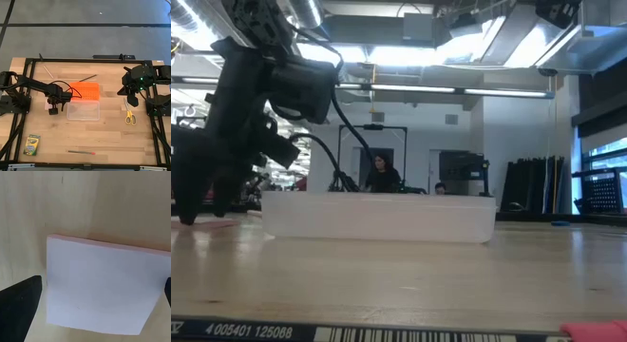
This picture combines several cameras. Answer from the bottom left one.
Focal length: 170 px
- What is the Euclidean distance from the gripper fingertips to the block at (108, 286), in millimeters?
- 7 mm
